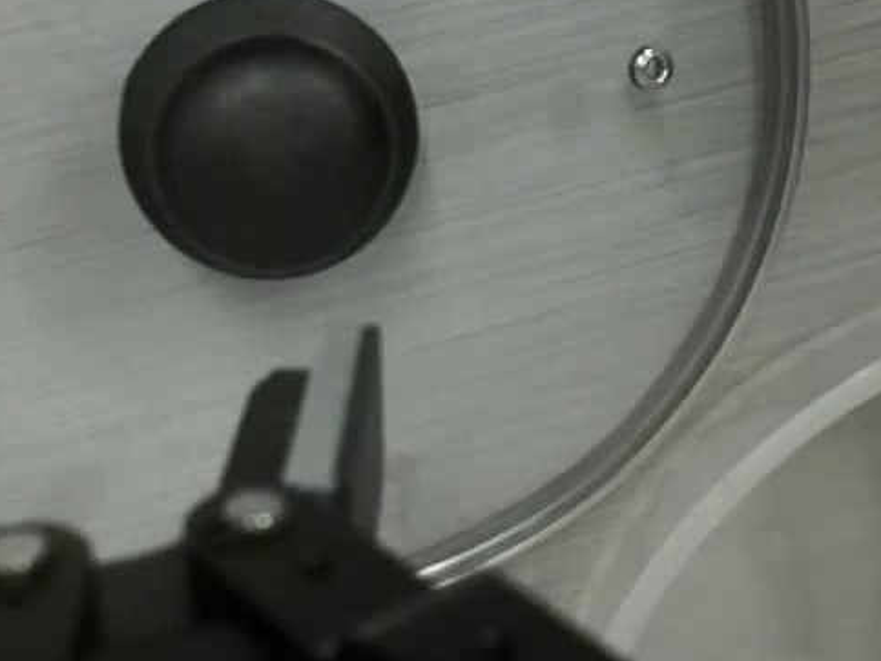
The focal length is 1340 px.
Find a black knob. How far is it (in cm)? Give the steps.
Location: (265, 130)
Opposite edges: (119, 132), (416, 132)
Apparent size = 416 − 119 = 297 px
Physical size ≈ 5.6 cm
Distance from the camera = focal length × physical size ÷ apparent size = 1340 × 5.6 ÷ 297 = 25.3 cm
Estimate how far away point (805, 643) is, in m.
0.355
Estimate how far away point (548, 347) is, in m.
0.324
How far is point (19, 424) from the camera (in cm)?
30.9
